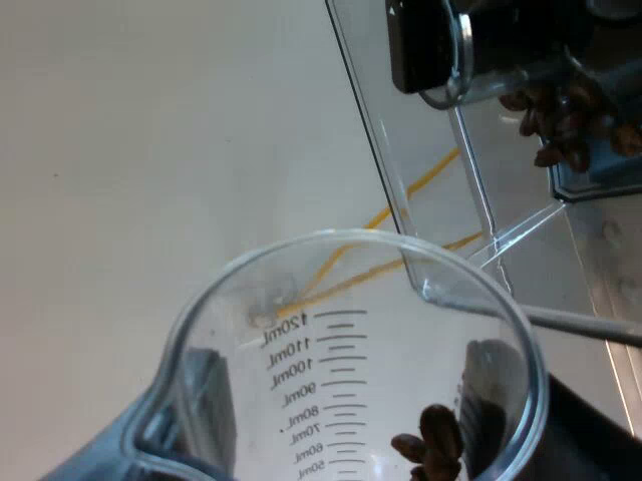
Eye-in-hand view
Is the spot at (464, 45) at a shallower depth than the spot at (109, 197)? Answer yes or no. yes
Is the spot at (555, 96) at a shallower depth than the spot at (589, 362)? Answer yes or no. yes
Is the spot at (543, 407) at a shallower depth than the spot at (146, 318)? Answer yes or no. yes
